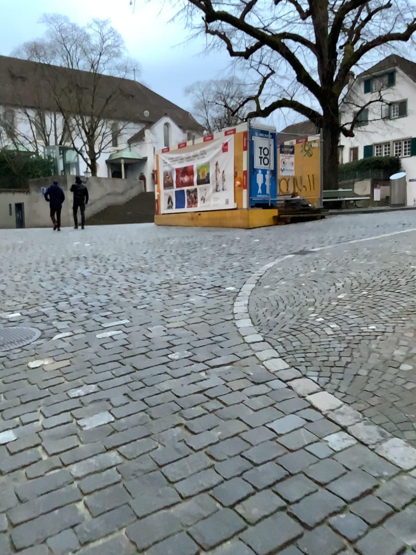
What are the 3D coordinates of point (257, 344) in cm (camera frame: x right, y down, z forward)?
(41, 59, 373)

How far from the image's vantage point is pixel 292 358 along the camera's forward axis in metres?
3.41

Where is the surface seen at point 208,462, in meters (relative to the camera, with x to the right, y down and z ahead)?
(0.00, 0.90, 2.18)

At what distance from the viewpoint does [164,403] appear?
109 inches

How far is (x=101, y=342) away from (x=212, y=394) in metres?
1.33

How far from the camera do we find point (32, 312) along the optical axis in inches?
186

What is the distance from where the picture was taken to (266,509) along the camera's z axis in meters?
1.87

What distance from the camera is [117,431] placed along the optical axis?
2.46 meters

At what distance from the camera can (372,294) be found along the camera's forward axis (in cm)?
470

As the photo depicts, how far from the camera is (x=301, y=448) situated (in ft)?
7.52

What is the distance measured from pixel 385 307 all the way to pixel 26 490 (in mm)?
3352

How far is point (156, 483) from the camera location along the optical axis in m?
2.02

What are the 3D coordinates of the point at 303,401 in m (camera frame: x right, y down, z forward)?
(0.58, 0.78, 2.77)

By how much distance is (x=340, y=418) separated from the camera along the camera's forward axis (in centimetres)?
255

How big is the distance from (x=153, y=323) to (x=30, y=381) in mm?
1430

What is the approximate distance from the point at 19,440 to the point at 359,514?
1678 millimetres

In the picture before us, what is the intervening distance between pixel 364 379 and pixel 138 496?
5.41 feet

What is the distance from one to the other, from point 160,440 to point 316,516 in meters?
0.87
